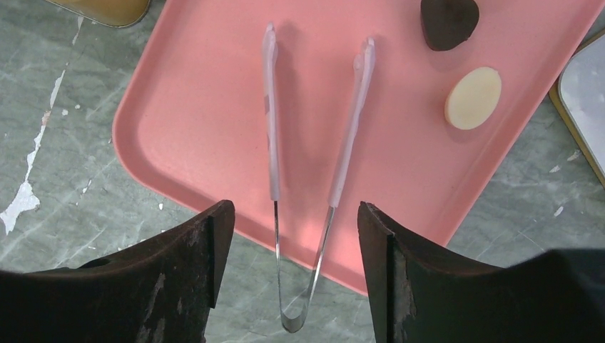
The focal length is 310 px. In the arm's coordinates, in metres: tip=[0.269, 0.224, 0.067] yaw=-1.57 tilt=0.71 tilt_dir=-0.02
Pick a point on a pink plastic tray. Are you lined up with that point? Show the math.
Pink plastic tray: at (190, 124)
Where the gripper would land, going straight down: (297, 184)
Gap right in the picture ≈ -0.067 m
Gap up in the picture ≈ 0.039 m
Picture right, in the arm's axes = (cos(yaw), sin(yaw)) = (cos(-1.57), sin(-1.57)) = (0.001, -1.000)
Picture up, in the arm's axes = (-sin(yaw), cos(yaw)) = (1.000, 0.001)
Move = gap right * picture right + gap up * picture up = -0.067 * (0.001, -1.000) + 0.039 * (1.000, 0.001) = (0.039, 0.067) m
Goal = tip + move = (0.269, 0.224) + (0.039, 0.067) = (0.308, 0.291) m
Length of the move = sqrt(0.039^2 + 0.067^2) = 0.078 m
Lined up (within 0.02 m)? 0.078 >= 0.02, so no
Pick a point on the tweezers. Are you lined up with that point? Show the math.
Tweezers: at (364, 60)
Where the gripper would land, going straight down: (297, 184)
Gap right in the picture ≈ 0.040 m
Gap up in the picture ≈ 0.078 m
Picture right, in the arm's axes = (cos(yaw), sin(yaw)) = (cos(-1.57), sin(-1.57)) = (0.001, -1.000)
Picture up, in the arm's axes = (-sin(yaw), cos(yaw)) = (1.000, 0.001)
Move = gap right * picture right + gap up * picture up = 0.040 * (0.001, -1.000) + 0.078 * (1.000, 0.001) = (0.078, -0.040) m
Goal = tip + move = (0.269, 0.224) + (0.078, -0.040) = (0.347, 0.184) m
Length of the move = sqrt(0.078^2 + (-0.040)^2) = 0.088 m
Lined up (within 0.02 m)? 0.088 >= 0.02, so no
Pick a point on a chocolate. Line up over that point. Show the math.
Chocolate: at (450, 16)
Where the gripper would land, going straight down: (297, 184)
Gap right in the picture ≈ 0.087 m
Gap up in the picture ≈ 0.101 m
Picture right, in the arm's axes = (cos(yaw), sin(yaw)) = (cos(-1.57), sin(-1.57)) = (0.001, -1.000)
Picture up, in the arm's axes = (-sin(yaw), cos(yaw)) = (1.000, 0.001)
Move = gap right * picture right + gap up * picture up = 0.087 * (0.001, -1.000) + 0.101 * (1.000, 0.001) = (0.101, -0.087) m
Goal = tip + move = (0.269, 0.224) + (0.101, -0.087) = (0.370, 0.137) m
Length of the move = sqrt(0.101^2 + (-0.087)^2) = 0.133 m
Lined up before moving (within 0.02 m)? 0.133 >= 0.02, so no
